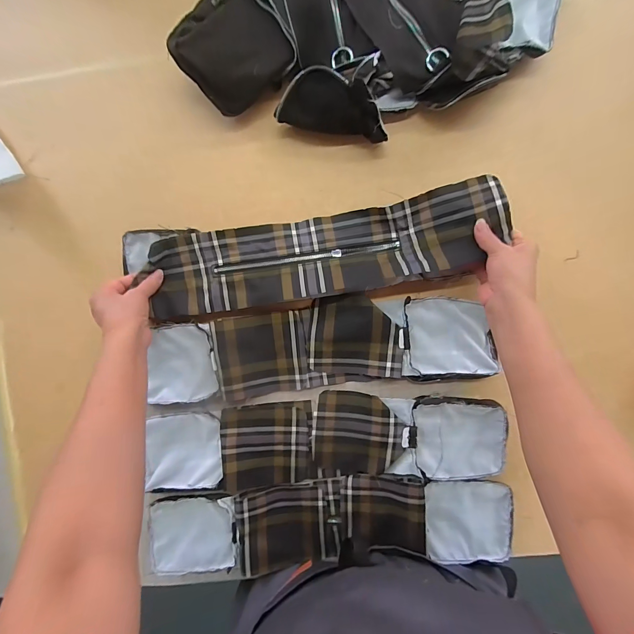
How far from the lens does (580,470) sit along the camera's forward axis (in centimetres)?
30.0

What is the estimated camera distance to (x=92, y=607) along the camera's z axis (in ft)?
0.76

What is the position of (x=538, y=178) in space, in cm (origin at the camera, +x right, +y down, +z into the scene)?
(31.7, -19.8, 46.2)

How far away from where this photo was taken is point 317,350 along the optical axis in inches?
18.64

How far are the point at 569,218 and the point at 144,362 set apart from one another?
0.61m

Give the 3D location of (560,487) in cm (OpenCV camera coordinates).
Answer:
(23.4, 16.4, 31.1)

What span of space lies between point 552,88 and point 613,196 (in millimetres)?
172

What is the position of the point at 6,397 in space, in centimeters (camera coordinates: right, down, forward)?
(-47.8, 12.4, 49.7)

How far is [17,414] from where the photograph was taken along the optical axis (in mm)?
493

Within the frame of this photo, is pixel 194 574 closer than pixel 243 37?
No

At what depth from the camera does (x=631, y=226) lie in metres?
0.44

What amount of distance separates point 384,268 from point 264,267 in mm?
168

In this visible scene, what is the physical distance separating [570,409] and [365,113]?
0.41m

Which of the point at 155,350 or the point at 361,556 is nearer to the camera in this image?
the point at 361,556

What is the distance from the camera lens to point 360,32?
1.336 feet

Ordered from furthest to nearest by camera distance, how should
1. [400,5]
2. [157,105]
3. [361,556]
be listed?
[157,105] → [400,5] → [361,556]

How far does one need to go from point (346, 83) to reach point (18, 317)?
1.919 ft

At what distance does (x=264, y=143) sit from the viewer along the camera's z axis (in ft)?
1.55

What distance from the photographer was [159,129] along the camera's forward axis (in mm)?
462

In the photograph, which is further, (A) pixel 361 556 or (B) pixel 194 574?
(B) pixel 194 574

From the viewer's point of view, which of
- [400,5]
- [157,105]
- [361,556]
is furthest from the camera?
[157,105]

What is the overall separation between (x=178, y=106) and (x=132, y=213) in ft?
0.55

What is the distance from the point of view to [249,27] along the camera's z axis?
0.40 m
